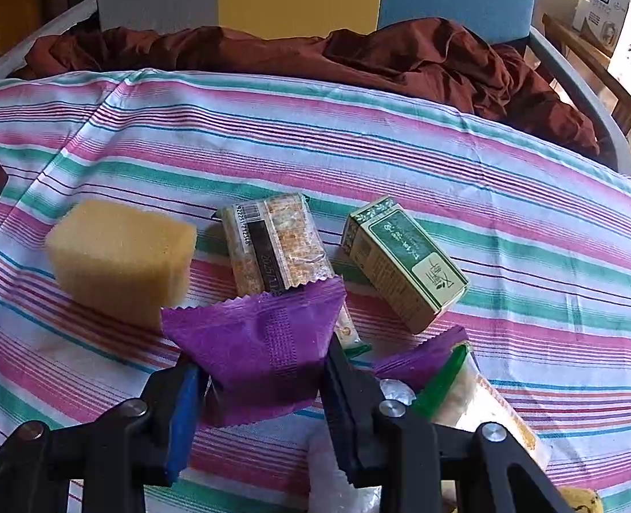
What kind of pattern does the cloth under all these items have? It has stripes in pink, green, blue and dark red on a pale background.
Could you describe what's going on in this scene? A black two-fingered gripper is at a shiny purple packet above a cloth-covered surface. Around it are a pale yellow block, a clear packet with crumbly-looking contents, a small green and beige box and a few other wrapped items. Behind them lies a crumpled reddish-brown fabric, with grey, yellow and blue panels at the back.
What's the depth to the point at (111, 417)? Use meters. Estimated at 0.065 m.
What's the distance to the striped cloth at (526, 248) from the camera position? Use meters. 0.227 m from the camera.
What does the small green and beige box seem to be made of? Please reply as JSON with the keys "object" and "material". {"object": "small green and beige box", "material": "cardboard"}
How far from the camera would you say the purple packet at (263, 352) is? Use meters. About 0.100 m.
